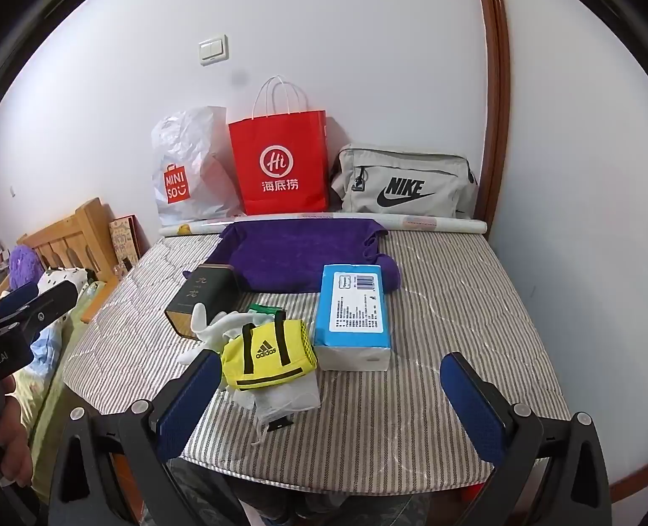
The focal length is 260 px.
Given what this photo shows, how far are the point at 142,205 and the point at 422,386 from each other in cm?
105.2

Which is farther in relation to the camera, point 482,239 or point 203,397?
point 482,239

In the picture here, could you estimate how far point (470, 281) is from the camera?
0.444 meters

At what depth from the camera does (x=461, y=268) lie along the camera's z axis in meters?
0.480

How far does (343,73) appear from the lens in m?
0.561

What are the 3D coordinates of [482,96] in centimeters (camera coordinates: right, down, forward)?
(45.6, -49.9, 53.8)

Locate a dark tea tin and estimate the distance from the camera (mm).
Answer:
(204, 294), 359 mm

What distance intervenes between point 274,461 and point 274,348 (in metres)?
0.133

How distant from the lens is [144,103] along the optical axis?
1.930 feet

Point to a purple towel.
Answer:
(297,254)

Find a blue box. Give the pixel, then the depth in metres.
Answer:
(353, 316), 0.314 metres

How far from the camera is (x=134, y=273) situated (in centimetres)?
53.9

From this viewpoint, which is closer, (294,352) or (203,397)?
(203,397)

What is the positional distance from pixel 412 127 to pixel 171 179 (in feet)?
2.203

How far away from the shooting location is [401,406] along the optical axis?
0.878 ft

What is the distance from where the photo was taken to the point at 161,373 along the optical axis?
1.029 ft

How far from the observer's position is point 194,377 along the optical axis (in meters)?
0.081

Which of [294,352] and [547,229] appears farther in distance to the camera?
[547,229]

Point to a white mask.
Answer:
(288, 397)

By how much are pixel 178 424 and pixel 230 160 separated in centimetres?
70.9

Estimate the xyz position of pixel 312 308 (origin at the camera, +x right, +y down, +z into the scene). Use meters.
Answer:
(-0.018, 0.074, 0.417)
